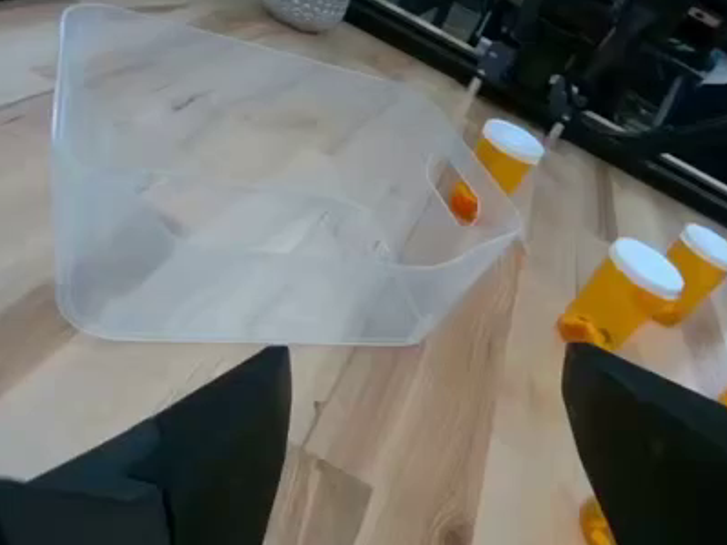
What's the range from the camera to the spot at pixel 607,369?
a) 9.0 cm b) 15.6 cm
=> a
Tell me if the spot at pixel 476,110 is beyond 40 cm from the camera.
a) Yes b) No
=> a
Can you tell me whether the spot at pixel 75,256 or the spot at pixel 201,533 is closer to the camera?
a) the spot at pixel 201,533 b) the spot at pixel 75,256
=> a
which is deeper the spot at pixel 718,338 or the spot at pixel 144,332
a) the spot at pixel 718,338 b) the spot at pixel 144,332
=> a
